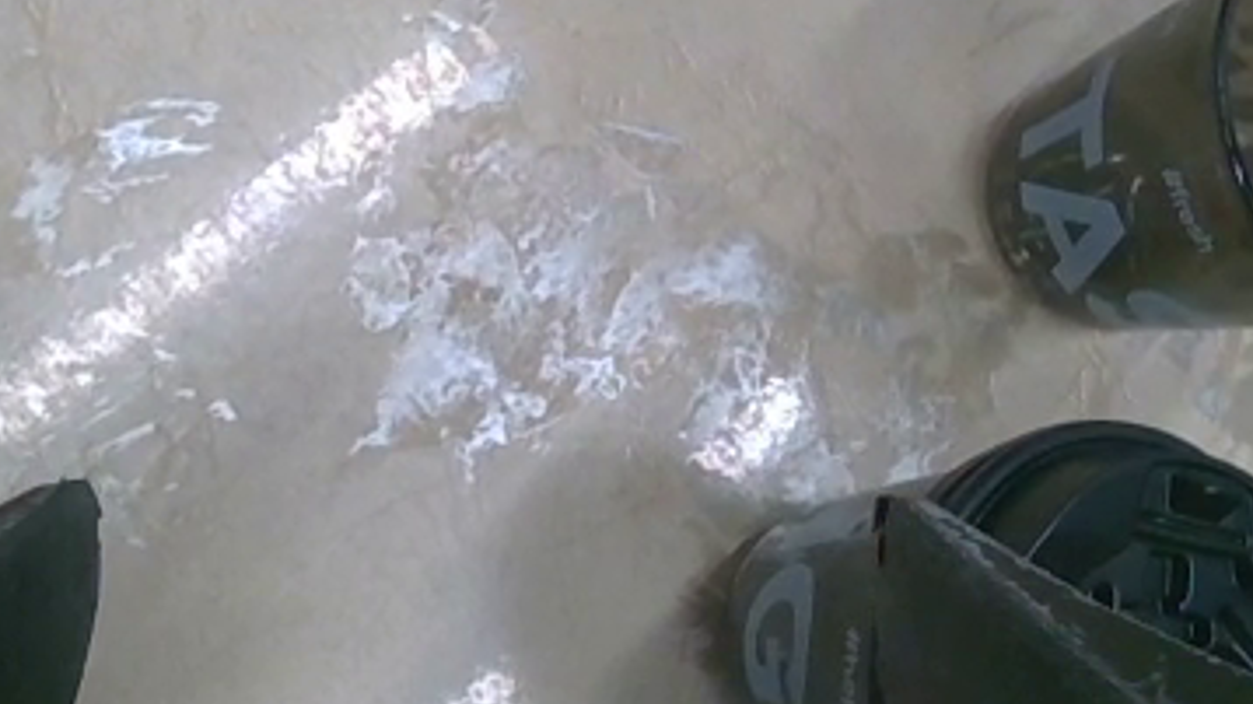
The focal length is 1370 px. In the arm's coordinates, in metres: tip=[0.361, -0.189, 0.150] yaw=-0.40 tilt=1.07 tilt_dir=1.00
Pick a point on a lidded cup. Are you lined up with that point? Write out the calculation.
Lidded cup: pixel (813, 639)
Spot straight below the gripper: (301, 551)
Gap right in the picture ≈ 0.084 m
Gap up in the picture ≈ -0.017 m
Picture right, in the arm's axes = (cos(yaw), sin(yaw)) = (cos(-0.40), sin(-0.40)) = (0.921, -0.389)
Picture up, in the arm's axes = (-sin(yaw), cos(yaw)) = (0.389, 0.921)
Move = gap right · picture right + gap up · picture up = 0.084 · (0.921, -0.389) + (-0.017) · (0.389, 0.921) = (0.071, -0.048) m
New position = tip + move = (0.361, -0.189) + (0.071, -0.048) = (0.432, -0.237) m
Distance to move = √(0.071² + (-0.048)²) = 0.086 m
Lined up (within 0.02 m)? 0.086 ≥ 0.02, so no
